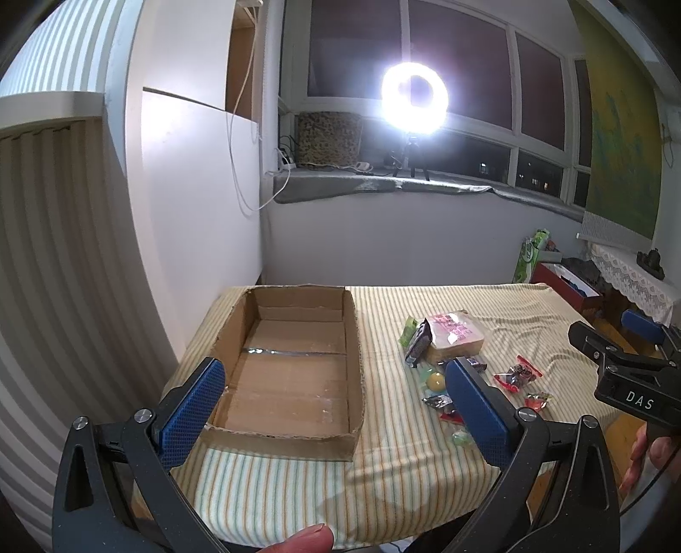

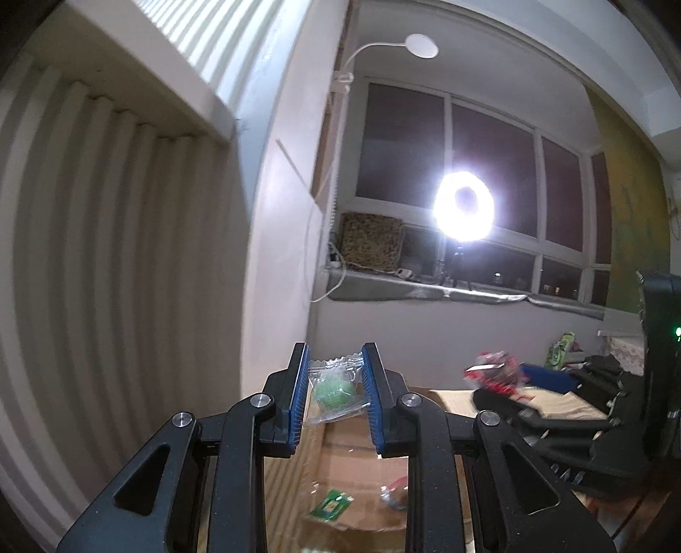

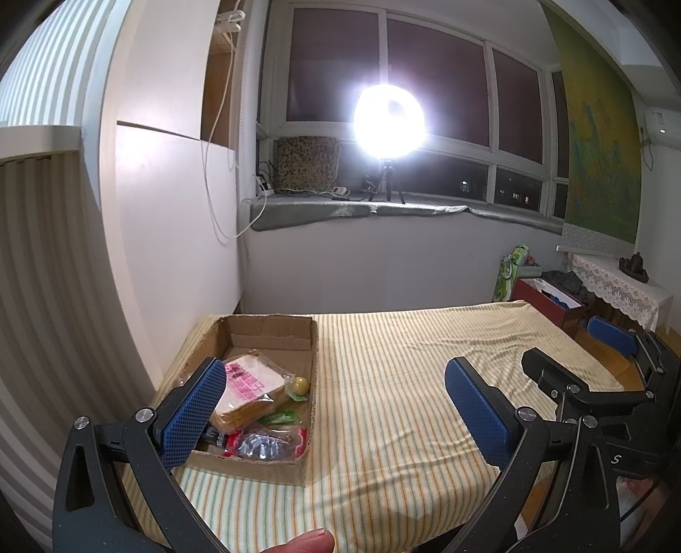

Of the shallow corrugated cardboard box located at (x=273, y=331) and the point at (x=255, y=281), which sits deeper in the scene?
the point at (x=255, y=281)
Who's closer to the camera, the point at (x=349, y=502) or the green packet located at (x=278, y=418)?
the point at (x=349, y=502)
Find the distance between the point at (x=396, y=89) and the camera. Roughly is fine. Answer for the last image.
757mm
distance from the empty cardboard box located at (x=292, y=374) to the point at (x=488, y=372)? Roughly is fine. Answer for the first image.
275mm
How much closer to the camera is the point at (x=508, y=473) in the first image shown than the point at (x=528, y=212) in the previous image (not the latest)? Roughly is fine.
1500mm
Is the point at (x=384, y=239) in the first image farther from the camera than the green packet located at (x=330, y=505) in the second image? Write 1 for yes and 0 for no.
1
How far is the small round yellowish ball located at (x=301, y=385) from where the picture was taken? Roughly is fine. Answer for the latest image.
311mm
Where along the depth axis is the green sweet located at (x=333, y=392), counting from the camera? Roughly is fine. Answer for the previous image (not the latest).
104mm
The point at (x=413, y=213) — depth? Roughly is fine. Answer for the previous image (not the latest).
1561mm
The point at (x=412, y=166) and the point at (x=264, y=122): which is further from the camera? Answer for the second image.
the point at (x=412, y=166)
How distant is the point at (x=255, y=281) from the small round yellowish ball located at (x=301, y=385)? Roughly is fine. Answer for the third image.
680mm
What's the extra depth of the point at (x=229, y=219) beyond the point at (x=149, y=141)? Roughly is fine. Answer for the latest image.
473mm
